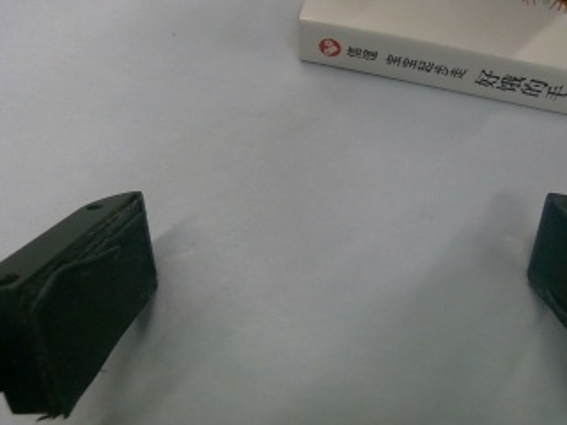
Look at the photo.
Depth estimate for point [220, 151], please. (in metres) 0.114
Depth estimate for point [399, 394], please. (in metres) 0.087
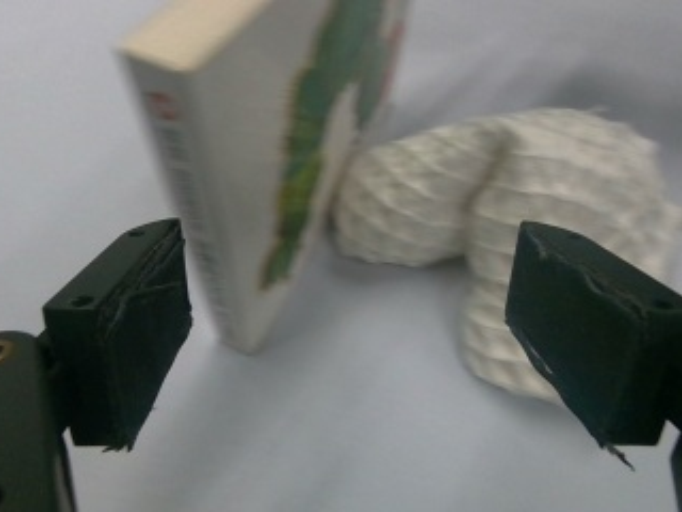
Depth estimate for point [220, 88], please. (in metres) 0.094
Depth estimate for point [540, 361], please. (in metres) 0.097
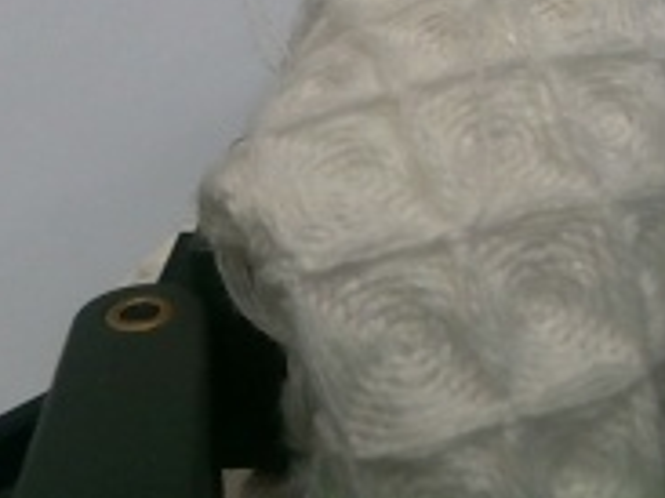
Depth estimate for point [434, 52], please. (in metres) 0.079
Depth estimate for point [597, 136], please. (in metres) 0.075
